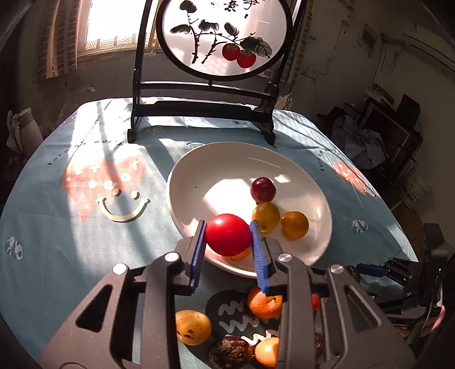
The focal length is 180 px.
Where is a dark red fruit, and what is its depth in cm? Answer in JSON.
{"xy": [263, 189], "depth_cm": 25.1}
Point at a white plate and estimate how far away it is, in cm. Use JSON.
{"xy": [187, 181], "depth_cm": 26.2}
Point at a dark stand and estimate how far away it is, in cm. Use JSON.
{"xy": [204, 108], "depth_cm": 40.7}
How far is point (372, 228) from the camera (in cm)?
27.0
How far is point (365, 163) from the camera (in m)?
0.805
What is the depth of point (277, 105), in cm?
108.1
